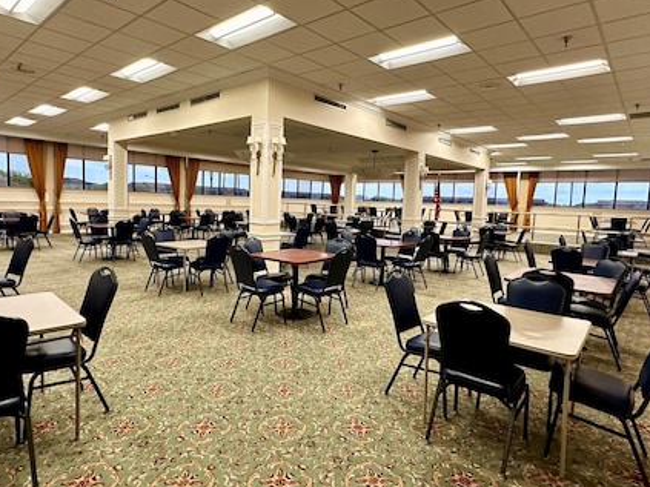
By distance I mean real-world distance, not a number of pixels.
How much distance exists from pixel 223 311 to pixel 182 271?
106 inches

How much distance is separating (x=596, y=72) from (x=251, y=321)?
5.89 m

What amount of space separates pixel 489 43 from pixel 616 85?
2.87m

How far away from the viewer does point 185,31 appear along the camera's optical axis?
464 centimetres

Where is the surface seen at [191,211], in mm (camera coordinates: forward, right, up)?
(16172, -5684, 1374)

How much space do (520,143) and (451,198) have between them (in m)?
11.6

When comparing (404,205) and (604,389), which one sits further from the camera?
(404,205)

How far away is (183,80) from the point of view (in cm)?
665

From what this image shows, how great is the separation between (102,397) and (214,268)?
323cm

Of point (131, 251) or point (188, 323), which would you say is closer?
point (188, 323)

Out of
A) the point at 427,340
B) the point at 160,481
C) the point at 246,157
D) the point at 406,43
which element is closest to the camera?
the point at 160,481

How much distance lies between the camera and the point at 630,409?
7.10ft

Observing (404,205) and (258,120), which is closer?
(258,120)

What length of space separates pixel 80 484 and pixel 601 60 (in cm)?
693

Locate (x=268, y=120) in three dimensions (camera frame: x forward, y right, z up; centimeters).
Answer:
(636, -96, 202)

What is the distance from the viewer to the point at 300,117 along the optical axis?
22.7 feet

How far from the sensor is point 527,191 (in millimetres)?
19961

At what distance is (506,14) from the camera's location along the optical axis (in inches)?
161

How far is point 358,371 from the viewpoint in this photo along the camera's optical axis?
3.48 m

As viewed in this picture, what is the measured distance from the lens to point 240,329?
439cm

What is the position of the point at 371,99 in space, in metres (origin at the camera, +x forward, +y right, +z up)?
(7.68, 0.86, 2.82)

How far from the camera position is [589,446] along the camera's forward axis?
8.54ft

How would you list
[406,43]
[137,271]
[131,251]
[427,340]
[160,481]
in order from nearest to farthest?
[160,481], [427,340], [406,43], [137,271], [131,251]
